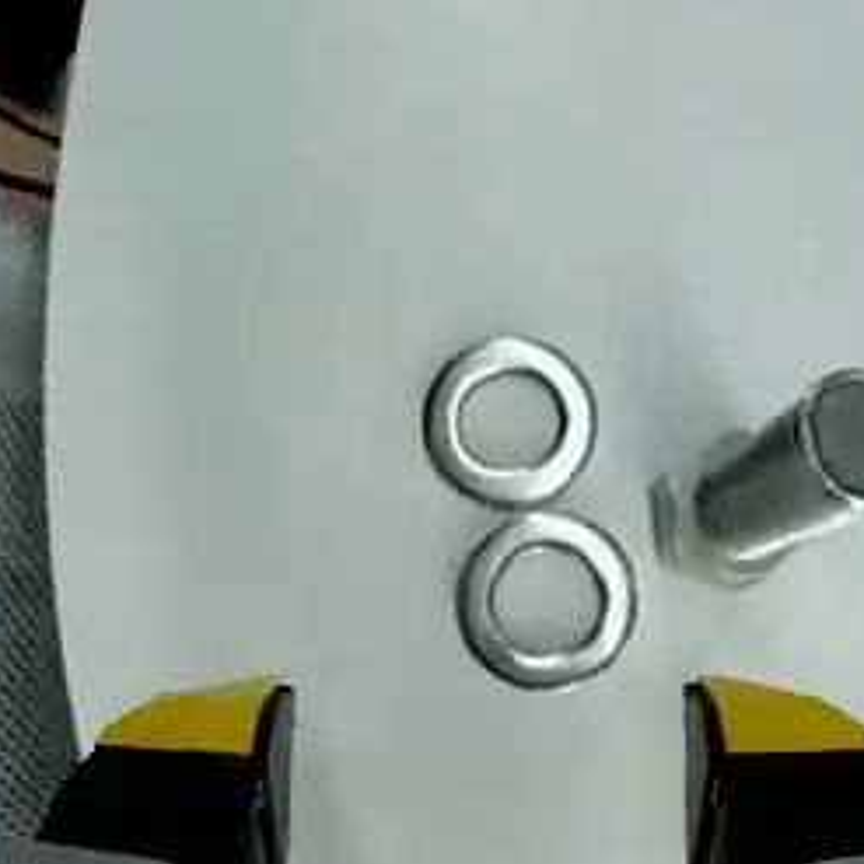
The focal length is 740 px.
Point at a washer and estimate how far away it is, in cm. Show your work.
Position in the image: (508, 358)
Edge pixels: (508, 337), (508, 505)
Size in pixels = 505 − 337 = 168 px
Real size ≈ 3.7 cm
Distance from the camera = focal length × real size ÷ size in pixels = 740 × 3.7 ÷ 168 = 16.3 cm
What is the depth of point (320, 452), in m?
0.159
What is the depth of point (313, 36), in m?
0.205
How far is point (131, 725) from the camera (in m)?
0.085
